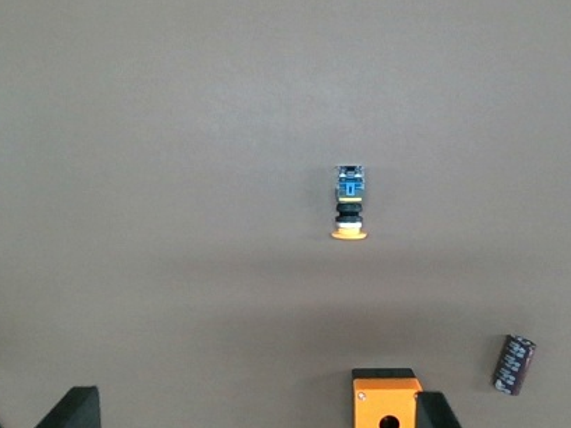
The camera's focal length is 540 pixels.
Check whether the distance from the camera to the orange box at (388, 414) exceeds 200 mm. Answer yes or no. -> yes
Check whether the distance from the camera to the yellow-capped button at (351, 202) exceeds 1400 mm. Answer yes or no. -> no
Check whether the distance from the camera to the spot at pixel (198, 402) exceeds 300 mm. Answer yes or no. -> yes
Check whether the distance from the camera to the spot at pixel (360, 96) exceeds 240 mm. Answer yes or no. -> yes
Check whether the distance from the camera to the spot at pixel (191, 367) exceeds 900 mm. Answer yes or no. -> no
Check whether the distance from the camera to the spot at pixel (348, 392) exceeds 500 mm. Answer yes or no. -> yes
